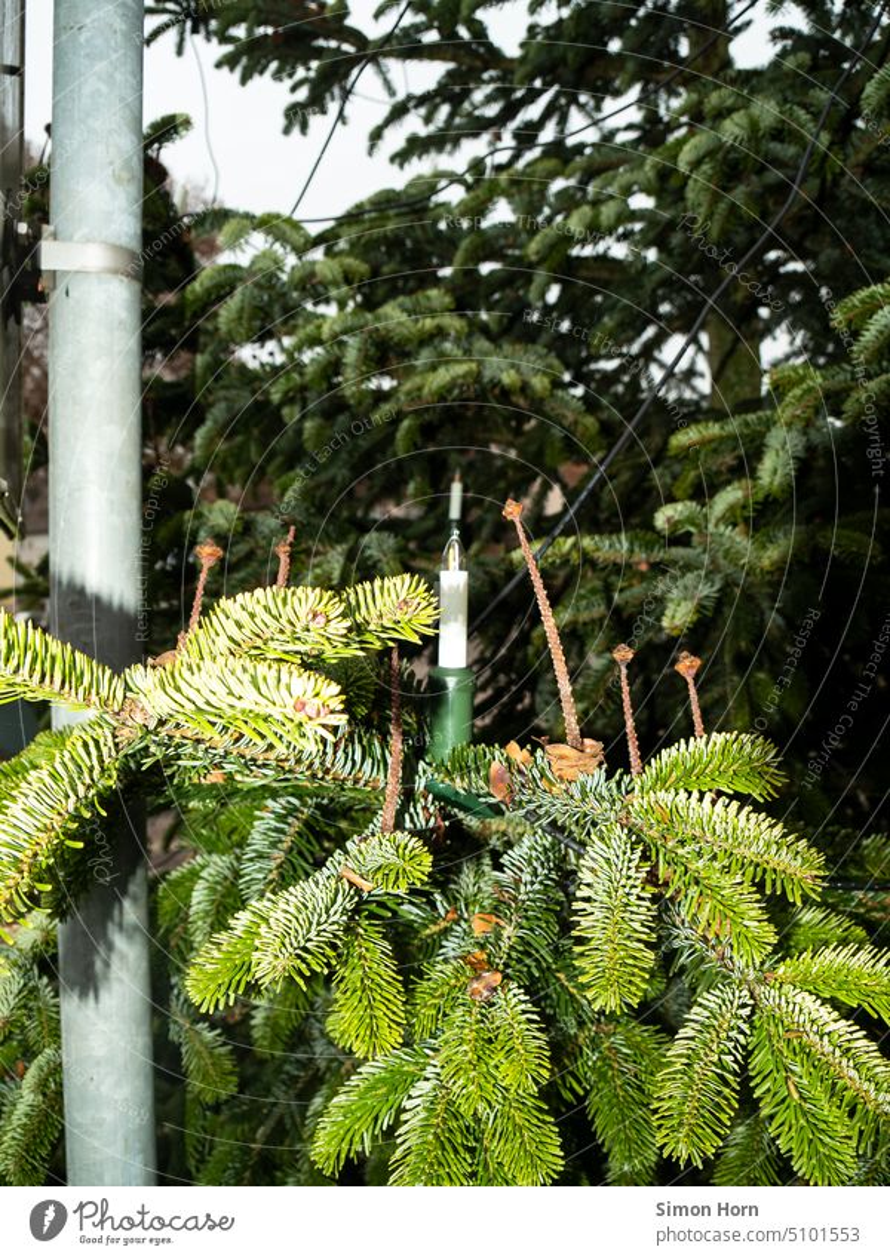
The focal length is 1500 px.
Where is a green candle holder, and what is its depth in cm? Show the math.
Position in the image: (450, 709)
Edges: (442, 759), (454, 669)
Size in pixels = √((454 − 442)² + (759 − 669)²) = 91 px
True size ≈ 5.1 cm
Distance from the camera = focal length × true size ÷ size in pixels = 1500 × 5.1 ÷ 91 = 84.1 cm
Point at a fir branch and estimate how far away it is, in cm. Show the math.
Position in the image: (238, 702)
Edges: (131, 693), (344, 714)
Size in pixels = √((344 − 131)² + (714 − 693)²) = 214 px
True size ≈ 9.2 cm
Distance from the camera = focal length × true size ÷ size in pixels = 1500 × 9.2 ÷ 214 = 64.5 cm
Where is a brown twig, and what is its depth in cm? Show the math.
Position in the image: (549, 629)
Edges: (511, 499), (579, 748)
Size in pixels = √((579 − 511)² + (748 − 499)²) = 258 px
True size ≈ 12.7 cm
Distance from the camera = focal length × true size ÷ size in pixels = 1500 × 12.7 ÷ 258 = 73.8 cm
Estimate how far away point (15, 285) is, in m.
0.895
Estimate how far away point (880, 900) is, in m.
0.851
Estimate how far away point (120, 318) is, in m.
0.827
